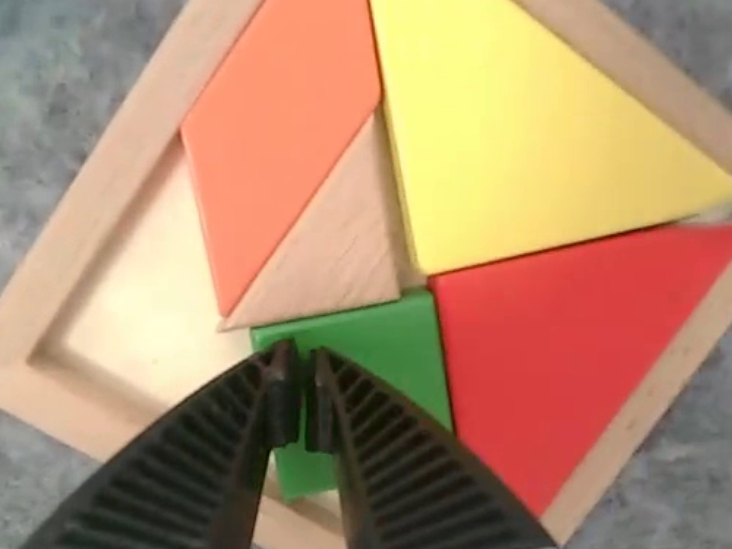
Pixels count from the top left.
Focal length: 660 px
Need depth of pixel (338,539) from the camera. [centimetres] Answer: It's 13.7 cm away.
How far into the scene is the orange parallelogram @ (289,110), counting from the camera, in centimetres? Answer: Roughly 11.4 cm from the viewpoint.
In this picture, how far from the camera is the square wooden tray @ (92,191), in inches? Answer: Looks like 4.5 in.
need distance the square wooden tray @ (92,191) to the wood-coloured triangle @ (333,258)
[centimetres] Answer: Best guess: 4.4 cm.
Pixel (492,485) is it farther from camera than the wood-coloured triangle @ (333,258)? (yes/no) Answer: no
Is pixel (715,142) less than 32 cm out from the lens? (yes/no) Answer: yes
